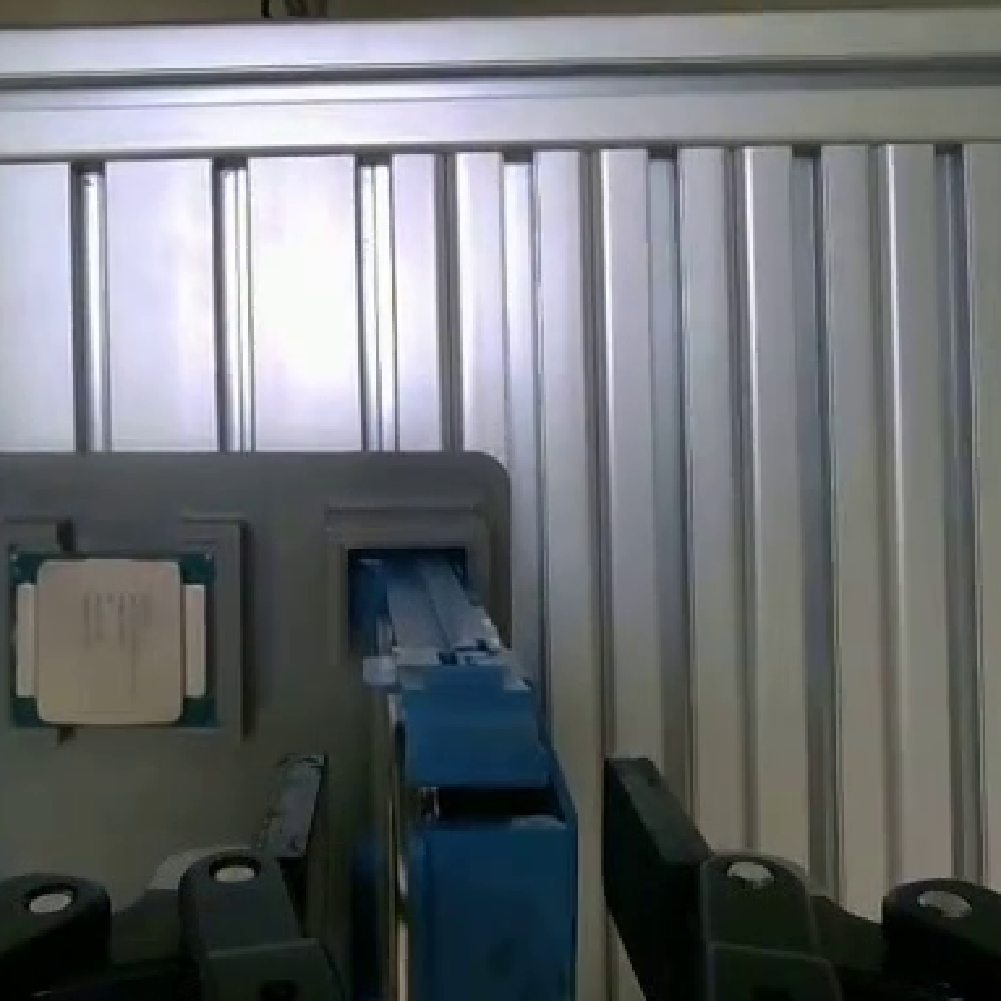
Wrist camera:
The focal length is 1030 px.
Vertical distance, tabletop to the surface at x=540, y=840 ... 6 in.
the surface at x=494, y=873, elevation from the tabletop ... 6 in.
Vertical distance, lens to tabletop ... 11 in.
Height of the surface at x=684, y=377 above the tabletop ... 0 in.
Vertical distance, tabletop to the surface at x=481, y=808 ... 6 in.
